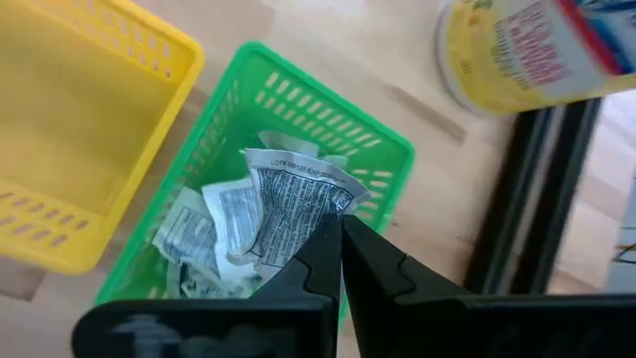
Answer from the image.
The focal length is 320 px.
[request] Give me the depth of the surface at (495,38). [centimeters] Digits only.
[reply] 21.1
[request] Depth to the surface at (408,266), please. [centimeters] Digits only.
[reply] 7.2
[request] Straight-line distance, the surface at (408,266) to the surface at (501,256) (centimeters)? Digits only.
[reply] 24.3
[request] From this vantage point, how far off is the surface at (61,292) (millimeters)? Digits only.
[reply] 178
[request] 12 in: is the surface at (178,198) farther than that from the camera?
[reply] nope
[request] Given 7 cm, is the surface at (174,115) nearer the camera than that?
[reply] nope
